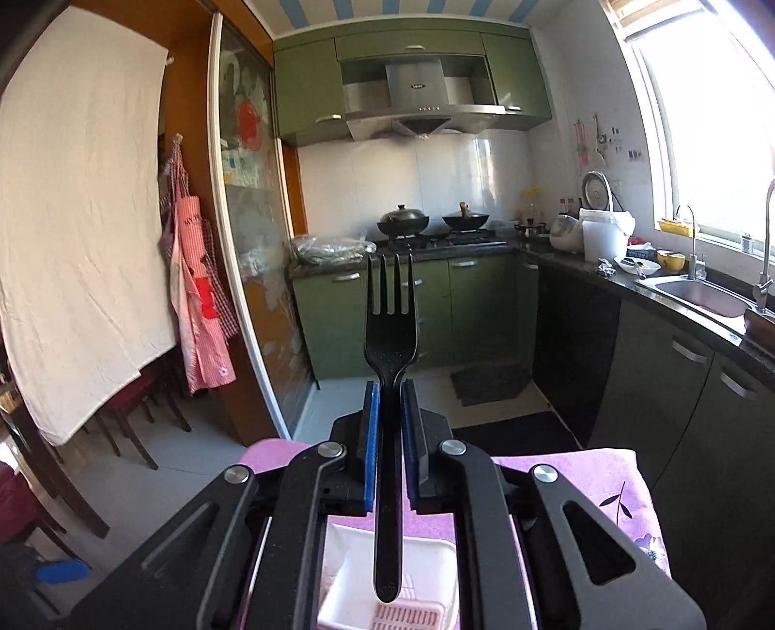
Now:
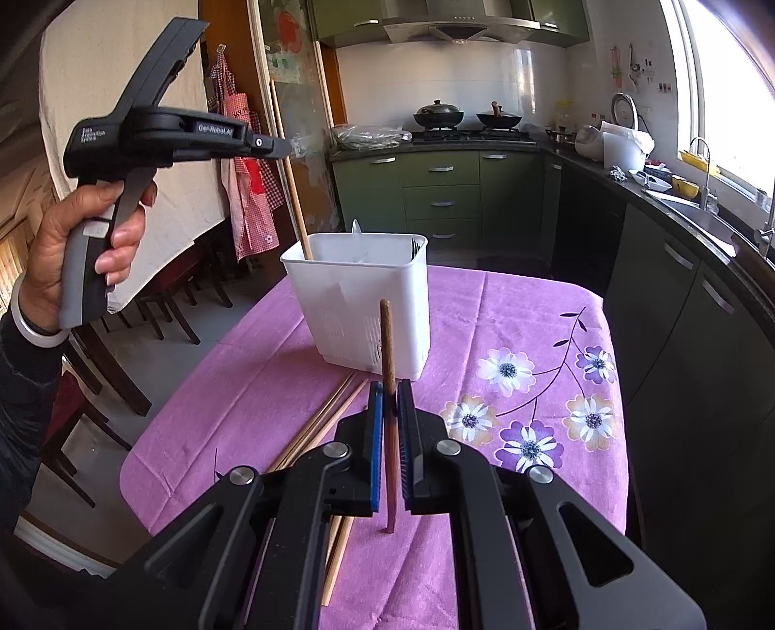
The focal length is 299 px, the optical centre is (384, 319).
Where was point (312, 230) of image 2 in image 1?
[271, 360]
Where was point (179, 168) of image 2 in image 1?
[127, 286]
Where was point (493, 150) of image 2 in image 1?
[463, 256]
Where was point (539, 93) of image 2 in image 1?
[502, 185]
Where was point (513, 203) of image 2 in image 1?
[486, 311]
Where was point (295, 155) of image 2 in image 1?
[251, 273]
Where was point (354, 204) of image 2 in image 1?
[317, 327]
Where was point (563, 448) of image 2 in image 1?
out of view
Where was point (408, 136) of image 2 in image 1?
[372, 247]
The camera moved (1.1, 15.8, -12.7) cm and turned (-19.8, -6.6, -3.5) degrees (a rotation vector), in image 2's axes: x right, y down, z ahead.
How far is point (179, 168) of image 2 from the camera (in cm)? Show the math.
Match in image 1: (127, 286)
Lens distortion: too large to triangulate
Estimated depth ≈ 86.5 cm
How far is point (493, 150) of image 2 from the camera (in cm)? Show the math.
Match in image 1: (463, 256)
Lens distortion: too large to triangulate
Estimated depth ≈ 144.4 cm
